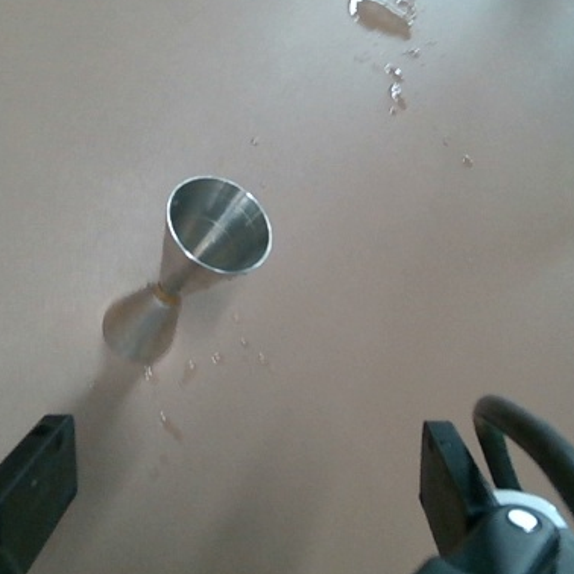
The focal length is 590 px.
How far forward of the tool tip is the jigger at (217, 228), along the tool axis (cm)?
Around 11.1 cm.
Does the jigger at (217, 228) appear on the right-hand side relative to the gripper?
Nope.
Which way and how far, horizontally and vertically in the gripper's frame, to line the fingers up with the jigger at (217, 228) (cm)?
Left: 2.1 cm and up: 5.2 cm.
